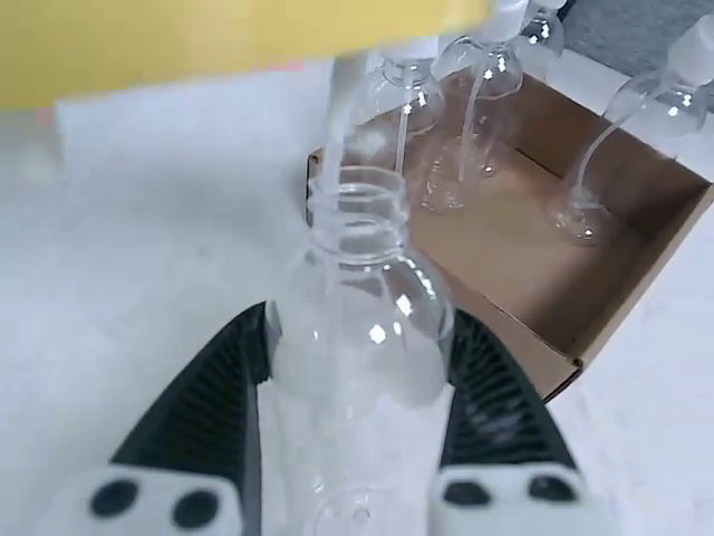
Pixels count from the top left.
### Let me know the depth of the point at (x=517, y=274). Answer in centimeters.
approx. 31.4 cm

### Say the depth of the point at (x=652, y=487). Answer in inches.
approx. 9.4 in

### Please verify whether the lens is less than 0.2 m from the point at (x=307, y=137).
nope

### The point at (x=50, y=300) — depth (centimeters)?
approx. 25.1 cm

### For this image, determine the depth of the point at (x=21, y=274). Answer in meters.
approx. 0.258 m

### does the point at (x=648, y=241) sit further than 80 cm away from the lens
nope

